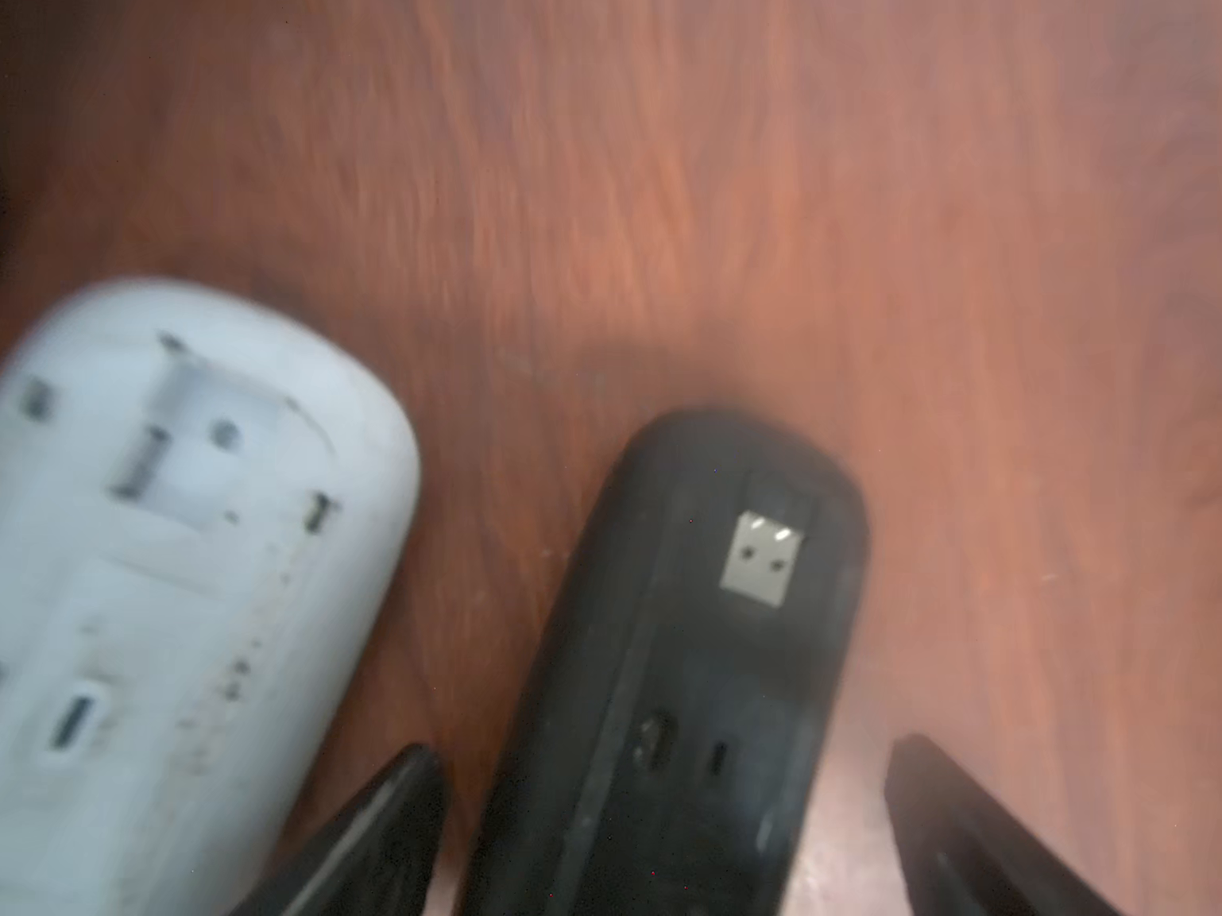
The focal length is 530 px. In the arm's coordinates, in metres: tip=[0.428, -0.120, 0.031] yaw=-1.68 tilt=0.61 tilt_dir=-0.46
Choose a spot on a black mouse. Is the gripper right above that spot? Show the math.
Black mouse: pixel (705, 639)
Where the gripper would land: (673, 752)
Offset right in the picture ~ 0.003 m
Offset up in the picture ~ 0.020 m
Picture right, in the arm's axes = (cos(yaw), sin(yaw)) = (cos(-1.68), sin(-1.68)) = (-0.109, -0.994)
Picture up, in the arm's axes = (-sin(yaw), cos(yaw)) = (0.994, -0.109)
Move = offset right * picture right + offset up * picture up = 0.003 * (-0.109, -0.994) + 0.020 * (0.994, -0.109) = (0.020, -0.005) m
Target = tip + move = (0.428, -0.120) + (0.020, -0.005) = (0.448, -0.125) m
Length of the move = sqrt(0.020**2 + (-0.005)**2) = 0.021 m
Lined up (within 0.02 m)? 0.021 >= 0.02, so no
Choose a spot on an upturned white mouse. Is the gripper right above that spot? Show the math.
Upturned white mouse: pixel (144, 581)
Where the gripper would land: (673, 752)
Offset right in the picture ~ -0.076 m
Offset up in the picture ~ 0.032 m
Picture right, in the arm's axes = (cos(yaw), sin(yaw)) = (cos(-1.68), sin(-1.68)) = (-0.109, -0.994)
Picture up, in the arm's axes = (-sin(yaw), cos(yaw)) = (0.994, -0.109)
Move = offset right * picture right + offset up * picture up = -0.076 * (-0.109, -0.994) + 0.032 * (0.994, -0.109) = (0.040, 0.072) m
Target = tip + move = (0.428, -0.120) + (0.040, 0.072) = (0.468, -0.048) m
Length of the move = sqrt(0.040**2 + 0.072**2) = 0.082 m
Lined up (within 0.02 m)? 0.082 >= 0.02, so no
